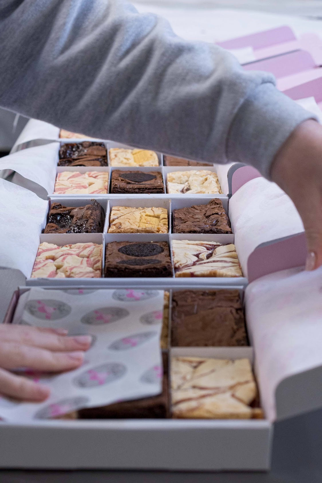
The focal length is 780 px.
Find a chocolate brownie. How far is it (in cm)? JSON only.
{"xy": [134, 405], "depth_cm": 54.1}
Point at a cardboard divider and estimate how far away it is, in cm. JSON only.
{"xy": [214, 352], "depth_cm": 59.8}
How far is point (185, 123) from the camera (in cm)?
52.2
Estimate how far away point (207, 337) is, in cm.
61.0
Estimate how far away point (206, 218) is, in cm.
79.8
